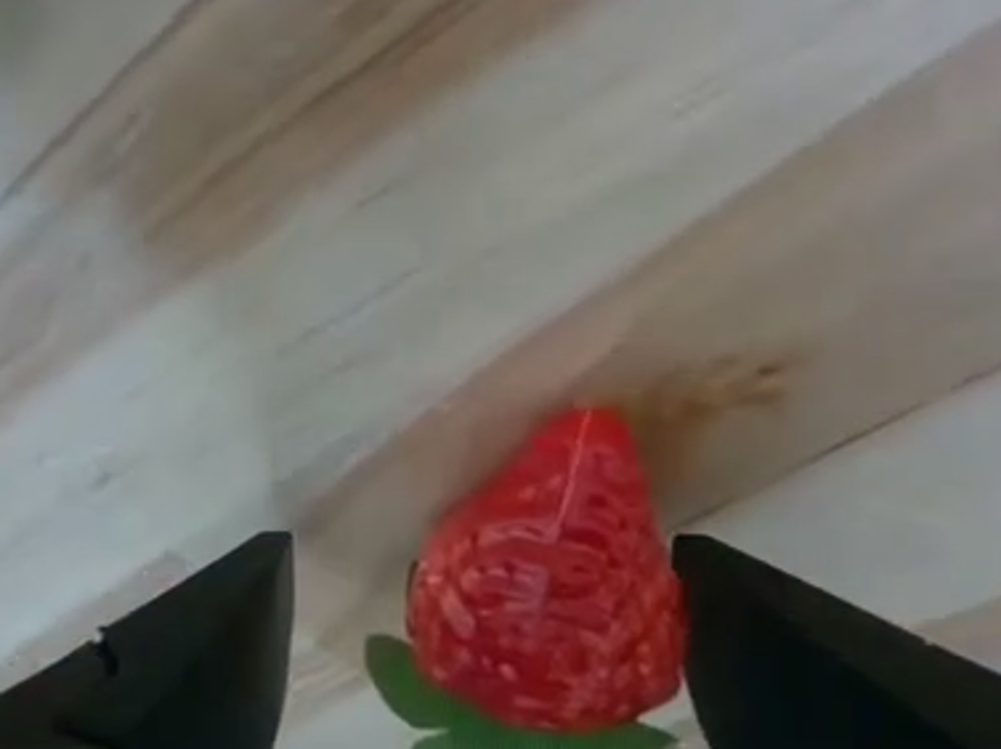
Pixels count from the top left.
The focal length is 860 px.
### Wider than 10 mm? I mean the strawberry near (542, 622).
Yep

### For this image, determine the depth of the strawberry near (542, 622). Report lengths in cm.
8.1

